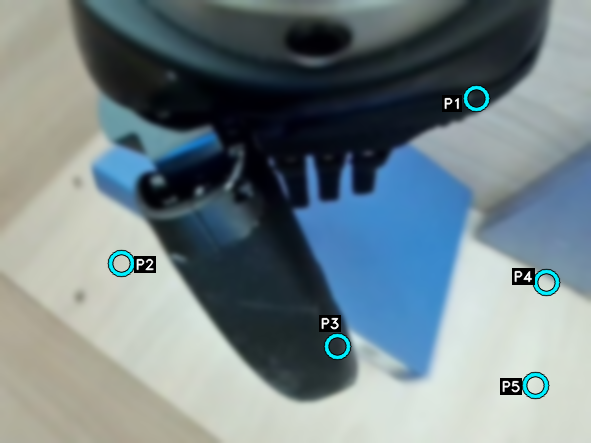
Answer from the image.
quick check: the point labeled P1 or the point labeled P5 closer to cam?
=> the point labeled P1
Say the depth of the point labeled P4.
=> ~34.4 cm
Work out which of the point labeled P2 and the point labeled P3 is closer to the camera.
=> the point labeled P3
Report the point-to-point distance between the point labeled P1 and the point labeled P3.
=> ~7.6 cm
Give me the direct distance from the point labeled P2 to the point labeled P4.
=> ~50.5 cm
